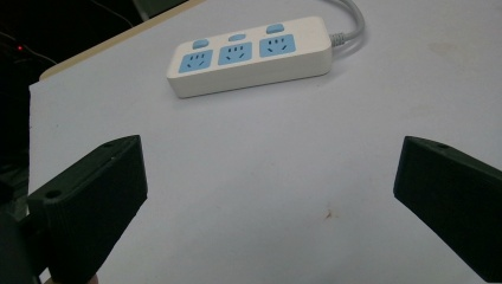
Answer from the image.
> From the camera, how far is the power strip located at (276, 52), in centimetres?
About 24.3 centimetres.
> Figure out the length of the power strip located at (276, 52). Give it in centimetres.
I'd say 16.4 centimetres.
